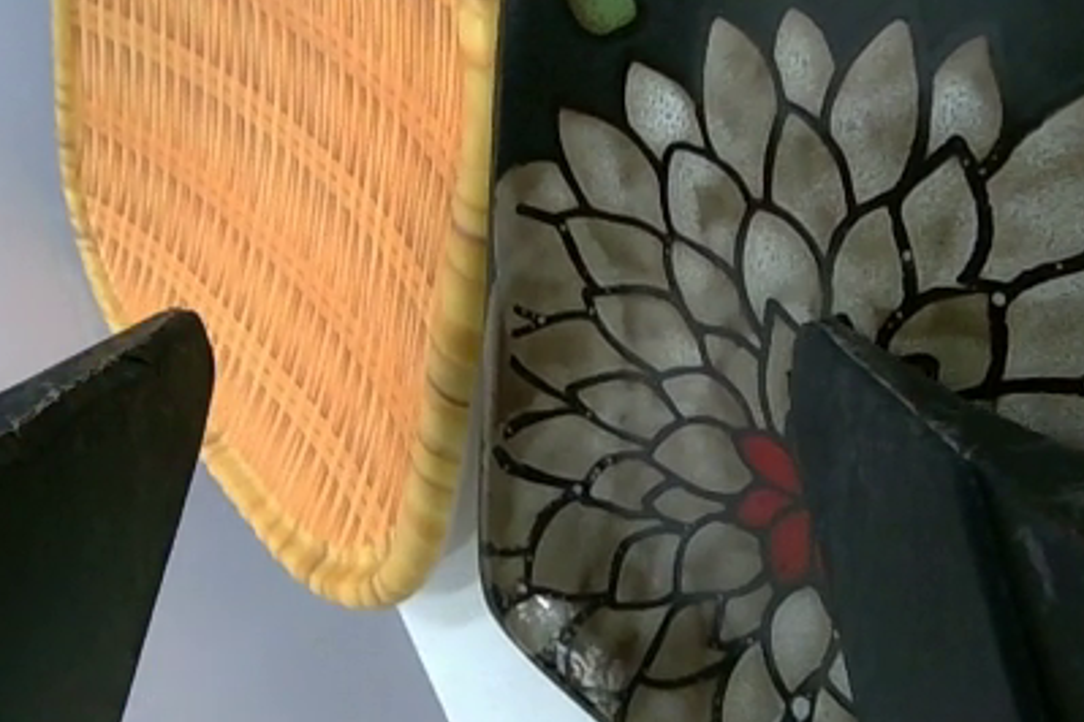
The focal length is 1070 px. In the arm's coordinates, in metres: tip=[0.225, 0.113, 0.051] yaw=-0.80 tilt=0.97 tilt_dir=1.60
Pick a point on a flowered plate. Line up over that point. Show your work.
Flowered plate: at (938, 12)
Spot straight below the gripper: (629, 298)
Offset right in the picture ~ 0.044 m
Offset up in the picture ~ 0.047 m
Picture right, in the arm's axes = (cos(yaw), sin(yaw)) = (cos(-0.80), sin(-0.80)) = (0.697, -0.717)
Picture up, in the arm's axes = (-sin(yaw), cos(yaw)) = (0.717, 0.697)
Move = offset right * picture right + offset up * picture up = 0.044 * (0.697, -0.717) + 0.047 * (0.717, 0.697) = (0.064, 0.001) m
Target = tip + move = (0.225, 0.113) + (0.064, 0.001) = (0.289, 0.114) m
Length of the move = sqrt(0.064**2 + 0.001**2) = 0.064 m
Lined up already (within 0.02 m)? 0.064 >= 0.02, so no
